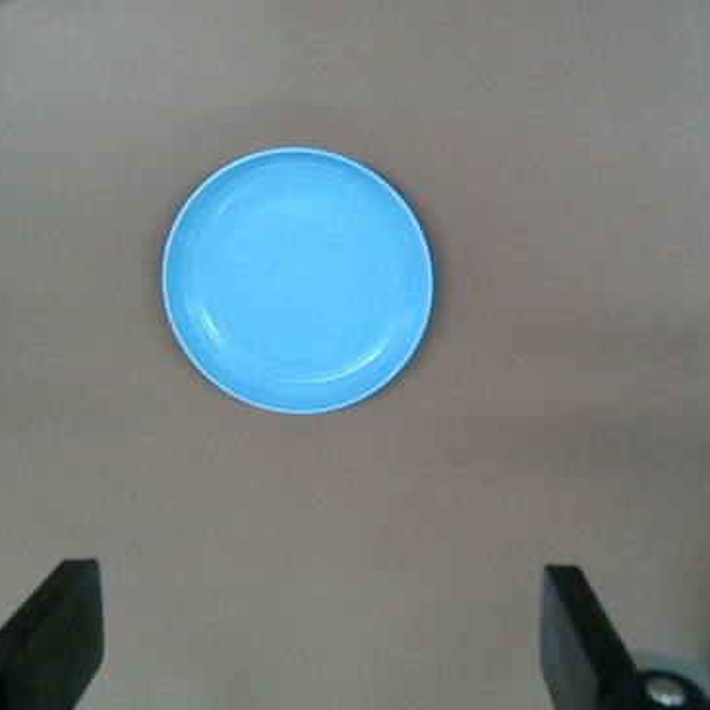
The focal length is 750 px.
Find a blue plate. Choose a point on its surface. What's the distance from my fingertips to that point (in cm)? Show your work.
Where the fingertips would meet: pixel (328, 583), depth ≈ 16.4 cm
Blue plate: pixel (298, 277), depth ≈ 56.5 cm
Ahead = object depth - fingertip depth = 56.5 - 16.4 = 40.1 cm
Right of the fingertips ≈ -4.9 cm
Down from the fingertips ≈ -8.5 cm
Straight-line distance = √(ahead² + right² + down²) = √(40.1² + (-4.9)² + (-8.5)²) = 41.3 cm
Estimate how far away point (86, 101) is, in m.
0.544
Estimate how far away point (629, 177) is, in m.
0.546
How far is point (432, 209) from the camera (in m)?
0.555
